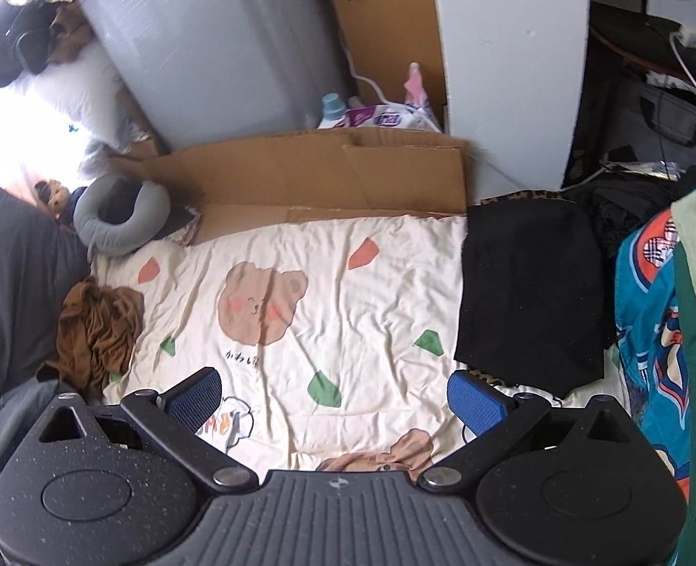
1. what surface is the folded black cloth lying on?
It's lying on a bed with a cream printed sheet.
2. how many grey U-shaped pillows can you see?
There is one grey U-shaped pillow.
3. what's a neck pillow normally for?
It supports the head and neck while resting or travelling.
4. depth of the blue patterned fabric near x=648, y=308
Roughly is fine.
0.40 m.
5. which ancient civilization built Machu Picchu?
The Inca built Machu Picchu.
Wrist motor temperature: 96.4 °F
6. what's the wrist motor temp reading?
The wrist motor is reading 96.4 °F.
7. Of the grey neck pillow near x=118, y=221 and the black garment near x=530, y=293, which sits deeper in the scene?
The grey neck pillow.
